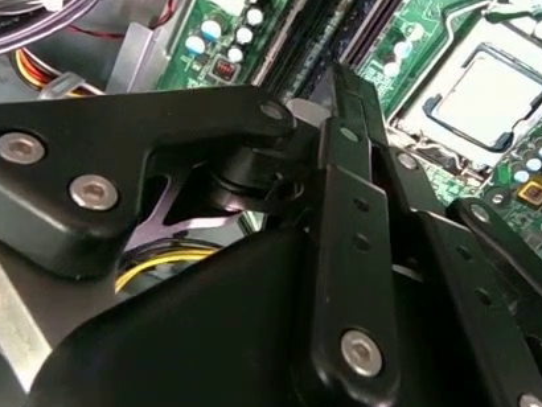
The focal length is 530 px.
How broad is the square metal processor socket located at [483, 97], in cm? 5.6 cm
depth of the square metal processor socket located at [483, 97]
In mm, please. 205 mm
